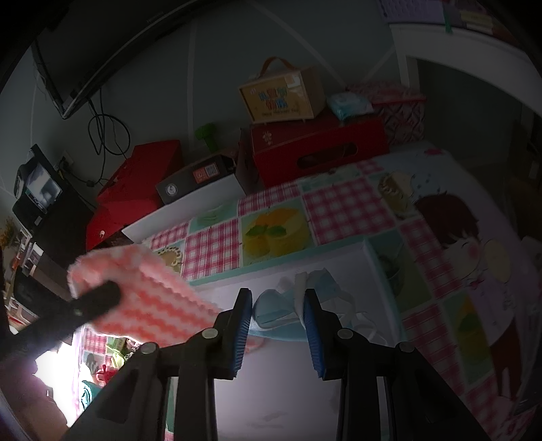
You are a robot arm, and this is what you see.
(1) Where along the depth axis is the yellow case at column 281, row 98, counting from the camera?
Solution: 44.2 cm
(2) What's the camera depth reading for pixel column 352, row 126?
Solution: 40.5 cm
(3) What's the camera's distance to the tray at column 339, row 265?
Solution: 25.8 cm
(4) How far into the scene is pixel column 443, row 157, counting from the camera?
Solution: 29.8 cm
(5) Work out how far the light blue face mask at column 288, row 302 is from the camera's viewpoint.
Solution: 11.9 cm
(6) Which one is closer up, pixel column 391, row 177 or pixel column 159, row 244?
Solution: pixel column 391, row 177
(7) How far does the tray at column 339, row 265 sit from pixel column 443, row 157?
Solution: 33.4 cm
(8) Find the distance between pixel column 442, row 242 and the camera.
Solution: 21.8 cm
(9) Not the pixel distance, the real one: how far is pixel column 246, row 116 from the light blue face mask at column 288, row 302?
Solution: 65.5 cm
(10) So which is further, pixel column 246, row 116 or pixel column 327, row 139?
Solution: pixel column 246, row 116
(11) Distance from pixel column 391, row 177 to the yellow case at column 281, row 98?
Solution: 33.4 cm
